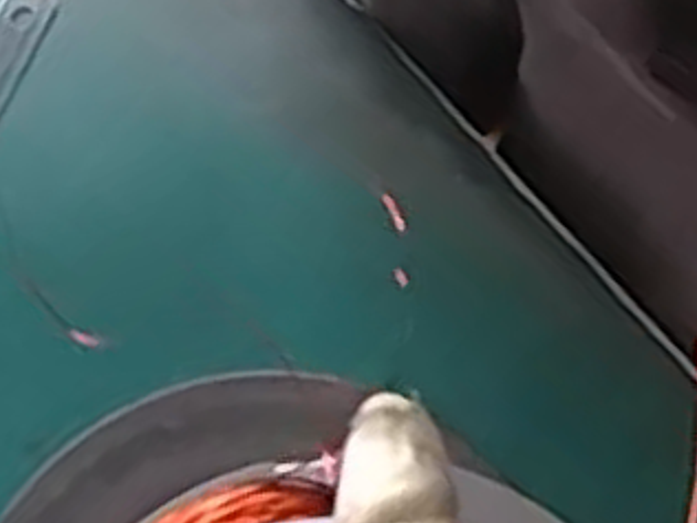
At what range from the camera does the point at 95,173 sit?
0.520 m

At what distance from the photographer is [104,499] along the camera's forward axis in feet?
1.553

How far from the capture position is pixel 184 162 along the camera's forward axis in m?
0.521

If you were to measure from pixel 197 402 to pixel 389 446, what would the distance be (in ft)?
0.618

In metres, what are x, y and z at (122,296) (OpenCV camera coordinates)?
(-0.076, 0.012, 0.507)

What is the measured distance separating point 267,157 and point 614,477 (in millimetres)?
161

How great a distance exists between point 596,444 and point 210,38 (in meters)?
0.197

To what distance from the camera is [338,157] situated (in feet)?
1.703

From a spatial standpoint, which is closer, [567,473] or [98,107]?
[567,473]

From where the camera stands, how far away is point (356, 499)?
30.5 cm

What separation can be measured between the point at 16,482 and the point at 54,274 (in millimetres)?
70

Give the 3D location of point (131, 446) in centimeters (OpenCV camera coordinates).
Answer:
(-6.9, 5.9, 47.8)

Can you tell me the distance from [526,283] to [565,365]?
0.106 ft

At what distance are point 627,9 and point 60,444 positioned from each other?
0.238m

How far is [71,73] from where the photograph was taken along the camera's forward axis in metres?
0.527

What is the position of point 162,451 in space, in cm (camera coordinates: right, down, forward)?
(-5.9, 6.0, 47.7)

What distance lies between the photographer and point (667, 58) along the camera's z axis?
0.379 m

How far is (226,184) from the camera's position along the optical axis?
518mm

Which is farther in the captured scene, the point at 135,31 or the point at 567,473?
the point at 135,31

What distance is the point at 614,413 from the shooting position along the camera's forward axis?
480mm

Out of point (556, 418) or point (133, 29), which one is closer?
point (556, 418)
